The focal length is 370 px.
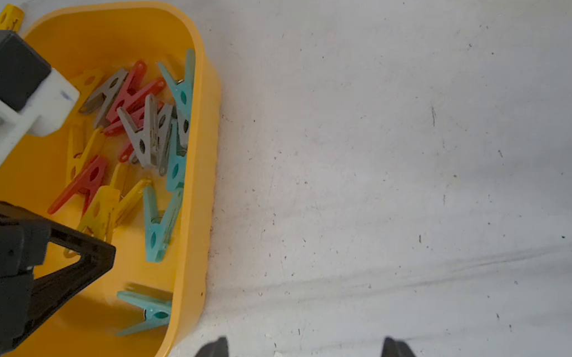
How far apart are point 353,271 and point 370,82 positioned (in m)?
0.137

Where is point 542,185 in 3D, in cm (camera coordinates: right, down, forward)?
(18.0, 0.4, 25.2)

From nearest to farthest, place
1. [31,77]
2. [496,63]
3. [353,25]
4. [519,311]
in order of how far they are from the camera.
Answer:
[31,77], [519,311], [496,63], [353,25]

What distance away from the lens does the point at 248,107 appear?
31.3 cm

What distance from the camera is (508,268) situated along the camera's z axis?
0.251m

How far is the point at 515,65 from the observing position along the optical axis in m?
0.266

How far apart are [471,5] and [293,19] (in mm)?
145

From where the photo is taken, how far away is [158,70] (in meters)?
0.333

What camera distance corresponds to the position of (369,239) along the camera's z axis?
0.275 m

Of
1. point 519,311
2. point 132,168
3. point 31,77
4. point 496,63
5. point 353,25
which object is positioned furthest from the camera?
point 132,168

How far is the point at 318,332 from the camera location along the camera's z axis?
275mm

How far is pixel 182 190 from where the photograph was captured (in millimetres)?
304

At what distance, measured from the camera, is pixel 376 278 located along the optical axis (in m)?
0.271

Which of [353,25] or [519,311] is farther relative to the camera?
[353,25]

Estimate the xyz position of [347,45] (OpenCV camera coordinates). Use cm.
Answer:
(5.1, -10.4, 30.0)

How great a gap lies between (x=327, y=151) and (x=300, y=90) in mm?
54

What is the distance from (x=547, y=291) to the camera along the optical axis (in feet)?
0.799

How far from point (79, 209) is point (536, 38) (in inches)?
15.39

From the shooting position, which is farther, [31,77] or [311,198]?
[311,198]

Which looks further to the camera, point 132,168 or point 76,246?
point 132,168

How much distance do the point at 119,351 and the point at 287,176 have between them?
17.1 cm

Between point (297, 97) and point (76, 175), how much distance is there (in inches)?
7.71

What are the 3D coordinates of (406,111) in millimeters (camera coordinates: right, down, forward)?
(93, -49, 281)
